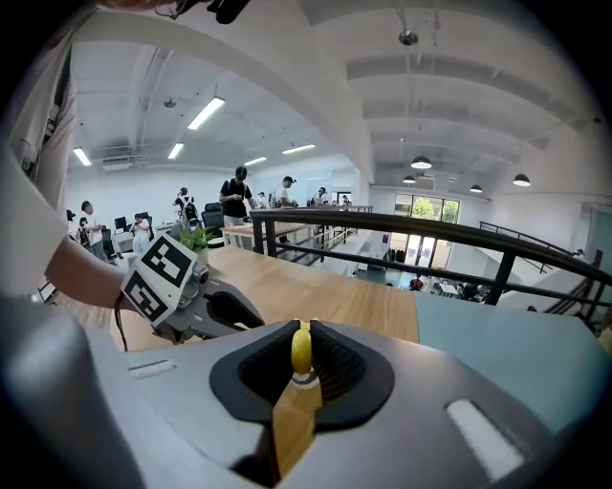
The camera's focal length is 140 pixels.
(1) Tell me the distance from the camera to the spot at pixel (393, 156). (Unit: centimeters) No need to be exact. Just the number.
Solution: 508
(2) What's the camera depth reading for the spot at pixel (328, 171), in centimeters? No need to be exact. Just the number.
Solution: 540
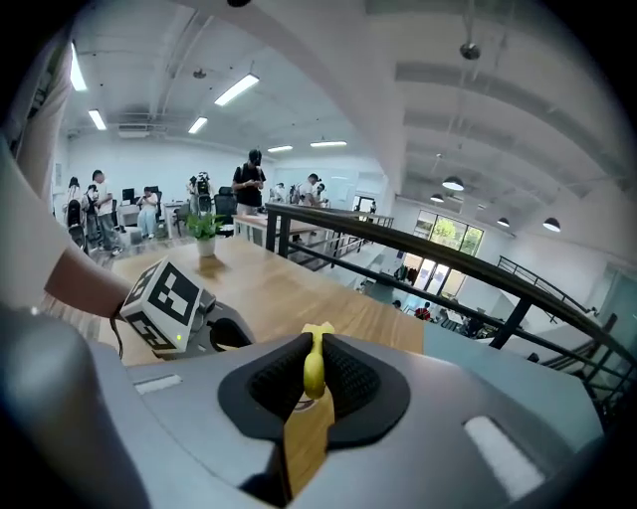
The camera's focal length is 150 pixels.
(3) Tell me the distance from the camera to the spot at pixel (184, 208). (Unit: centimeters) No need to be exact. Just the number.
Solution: 342
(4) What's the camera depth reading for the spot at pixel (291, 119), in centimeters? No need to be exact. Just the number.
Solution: 402
